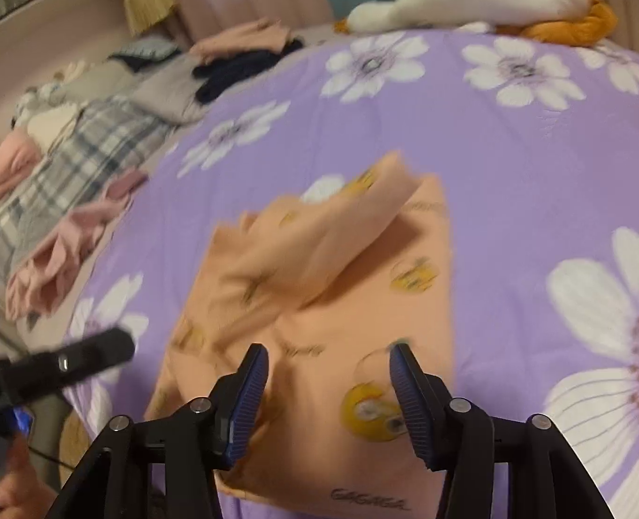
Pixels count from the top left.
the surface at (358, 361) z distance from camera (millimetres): 134
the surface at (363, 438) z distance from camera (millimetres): 110
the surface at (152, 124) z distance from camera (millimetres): 759
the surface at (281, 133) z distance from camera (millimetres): 444
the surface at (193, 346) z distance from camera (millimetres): 152
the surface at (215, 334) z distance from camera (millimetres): 154
